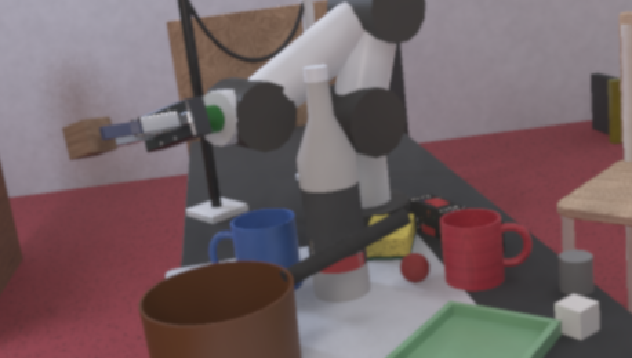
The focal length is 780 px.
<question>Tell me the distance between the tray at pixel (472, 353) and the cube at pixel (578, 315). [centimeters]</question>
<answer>12.0 centimetres</answer>
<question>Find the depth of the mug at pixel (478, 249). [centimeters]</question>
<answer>98.5 centimetres</answer>
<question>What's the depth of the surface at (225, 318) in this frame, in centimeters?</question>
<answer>95.6 centimetres</answer>
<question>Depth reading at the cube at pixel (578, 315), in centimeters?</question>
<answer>84.6 centimetres</answer>
